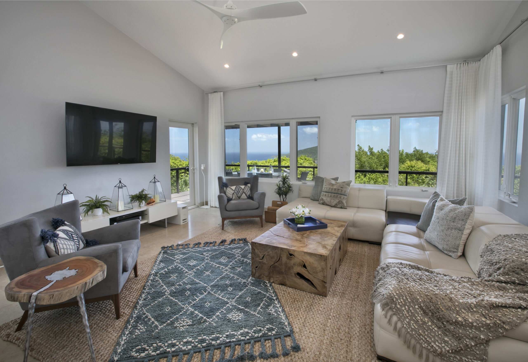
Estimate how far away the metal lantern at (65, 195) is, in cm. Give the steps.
Endpoints: (54, 204), (74, 198)
True size ≈ 28.5 cm
Size in the image = √((74 - 54)² + (204 - 198)²) = 21 px
Focal length ≈ 250 px
Distance = focal length × true size / size in the image = 250 × 28.5 / 21 = 339.3 cm
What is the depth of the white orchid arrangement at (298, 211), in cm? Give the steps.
Endpoints: (289, 211), (310, 211)
True size ≈ 25.7 cm
Size in the image = 310 - 289 = 21 px
Distance = focal length × true size / size in the image = 250 × 25.7 / 21 = 306.0 cm
